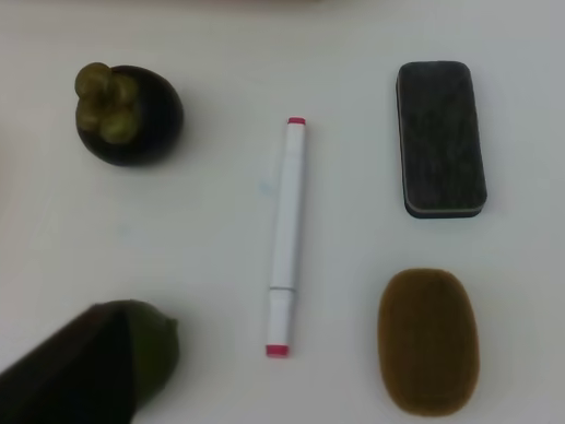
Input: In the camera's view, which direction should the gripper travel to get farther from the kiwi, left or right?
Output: Left.
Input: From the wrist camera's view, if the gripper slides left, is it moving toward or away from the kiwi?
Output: Away from.
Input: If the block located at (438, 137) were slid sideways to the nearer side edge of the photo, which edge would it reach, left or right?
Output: Right.
